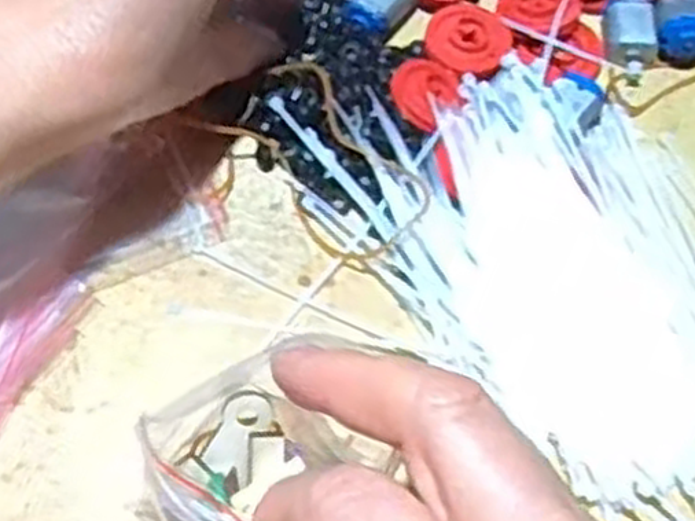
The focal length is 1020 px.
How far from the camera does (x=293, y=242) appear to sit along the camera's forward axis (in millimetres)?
370

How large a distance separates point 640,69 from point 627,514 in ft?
0.567

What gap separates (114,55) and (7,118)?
3.9 cm

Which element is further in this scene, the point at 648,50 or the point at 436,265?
the point at 648,50

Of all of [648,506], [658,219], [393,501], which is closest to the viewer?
[393,501]

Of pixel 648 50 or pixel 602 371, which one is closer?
pixel 602 371

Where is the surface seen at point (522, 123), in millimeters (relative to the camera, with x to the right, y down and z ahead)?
(63, -50, 375)

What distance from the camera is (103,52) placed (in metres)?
0.304

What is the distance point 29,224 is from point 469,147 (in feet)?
0.529

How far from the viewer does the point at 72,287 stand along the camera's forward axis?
35.3 cm

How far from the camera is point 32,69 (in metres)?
0.293

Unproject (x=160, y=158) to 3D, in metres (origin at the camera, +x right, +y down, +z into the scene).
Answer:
(-0.071, -0.038, 0.382)

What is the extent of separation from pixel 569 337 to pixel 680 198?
7.5 cm

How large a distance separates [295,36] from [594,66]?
118mm

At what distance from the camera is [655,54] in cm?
40.5

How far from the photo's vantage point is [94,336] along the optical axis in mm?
351

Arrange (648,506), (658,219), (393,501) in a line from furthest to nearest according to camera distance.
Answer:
(658,219)
(648,506)
(393,501)

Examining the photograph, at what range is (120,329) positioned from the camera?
354mm

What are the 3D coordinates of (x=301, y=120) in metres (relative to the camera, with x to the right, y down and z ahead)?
(-0.017, -0.052, 0.378)

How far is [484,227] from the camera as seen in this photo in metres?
0.362

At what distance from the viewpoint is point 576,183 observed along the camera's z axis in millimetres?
370

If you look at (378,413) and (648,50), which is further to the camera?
(648,50)

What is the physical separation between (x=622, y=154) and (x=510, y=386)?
10.5cm
